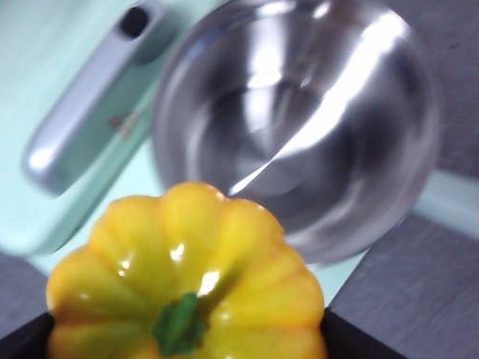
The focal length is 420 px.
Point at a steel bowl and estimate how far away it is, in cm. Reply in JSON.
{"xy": [297, 104], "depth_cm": 28.2}
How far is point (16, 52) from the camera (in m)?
0.307
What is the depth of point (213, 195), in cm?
11.4
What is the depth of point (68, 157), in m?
0.290
